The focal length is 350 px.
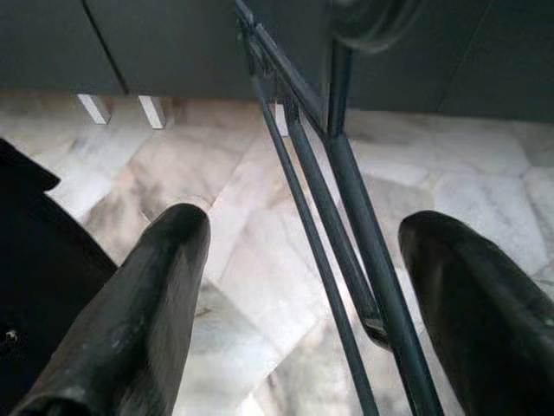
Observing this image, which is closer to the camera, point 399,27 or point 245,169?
point 399,27

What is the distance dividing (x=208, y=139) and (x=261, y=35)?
91.3 cm

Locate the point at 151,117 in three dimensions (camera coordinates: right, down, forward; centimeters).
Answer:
(-38.0, -26.8, 103.8)

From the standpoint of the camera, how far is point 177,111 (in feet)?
3.657

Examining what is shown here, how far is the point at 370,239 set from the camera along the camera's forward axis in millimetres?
86

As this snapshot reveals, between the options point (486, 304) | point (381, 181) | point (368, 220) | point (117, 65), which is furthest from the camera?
point (381, 181)

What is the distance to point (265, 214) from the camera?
3.011 ft

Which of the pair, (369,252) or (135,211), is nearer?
(369,252)

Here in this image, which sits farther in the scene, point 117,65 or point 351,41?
point 117,65

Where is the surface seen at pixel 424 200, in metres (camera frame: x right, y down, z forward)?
(0.378, -0.021, 0.928)

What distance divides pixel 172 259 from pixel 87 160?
1.107 m

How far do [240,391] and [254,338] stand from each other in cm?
10.5

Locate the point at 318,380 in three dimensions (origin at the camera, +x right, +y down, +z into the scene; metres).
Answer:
(0.076, 0.352, 0.721)

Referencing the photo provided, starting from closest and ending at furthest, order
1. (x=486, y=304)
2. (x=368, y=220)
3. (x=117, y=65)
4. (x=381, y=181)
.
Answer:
(x=486, y=304) < (x=368, y=220) < (x=117, y=65) < (x=381, y=181)

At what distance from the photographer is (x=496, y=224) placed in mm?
890

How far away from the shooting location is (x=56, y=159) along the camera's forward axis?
1031mm

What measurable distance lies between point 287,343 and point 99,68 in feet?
2.477

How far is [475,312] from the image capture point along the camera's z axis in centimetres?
6.8

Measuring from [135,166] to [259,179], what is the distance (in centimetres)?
36.0

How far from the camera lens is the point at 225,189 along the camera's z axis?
960 mm

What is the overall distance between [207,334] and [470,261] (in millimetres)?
775

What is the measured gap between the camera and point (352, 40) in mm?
71

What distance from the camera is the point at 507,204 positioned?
920 mm
